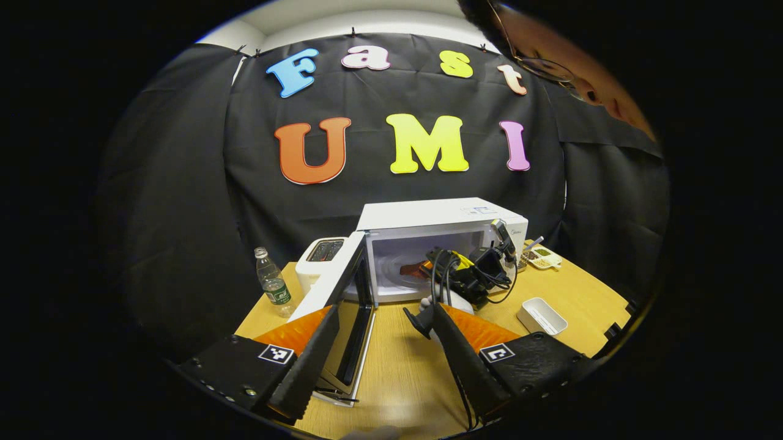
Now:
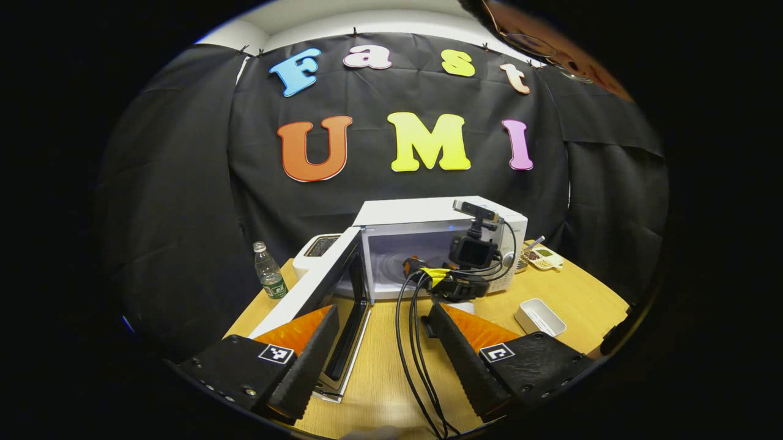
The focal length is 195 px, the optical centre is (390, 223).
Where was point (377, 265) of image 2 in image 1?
[379, 268]
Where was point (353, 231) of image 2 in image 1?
[358, 235]
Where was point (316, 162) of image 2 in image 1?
[314, 164]
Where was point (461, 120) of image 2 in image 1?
[459, 121]
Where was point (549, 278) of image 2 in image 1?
[549, 277]
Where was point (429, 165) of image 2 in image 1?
[428, 167]
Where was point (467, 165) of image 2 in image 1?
[465, 166]
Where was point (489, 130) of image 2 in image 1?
[487, 131]
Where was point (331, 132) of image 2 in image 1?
[329, 134]
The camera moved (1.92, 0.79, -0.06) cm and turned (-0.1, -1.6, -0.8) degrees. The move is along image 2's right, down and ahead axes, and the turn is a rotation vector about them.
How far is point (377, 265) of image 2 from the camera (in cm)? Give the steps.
In image 1: (379, 268)
Lens distortion: small
Without the rotation = (379, 268) rotated by (0.1, 1.6, 0.8) degrees = (384, 267)
Disparity in x = 384 - 377 = 7 px, too small to triangulate
Depth ~ 57.0 cm
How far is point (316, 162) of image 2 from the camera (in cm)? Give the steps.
In image 1: (314, 164)
Lens distortion: too large to triangulate
Depth ~ 67.7 cm
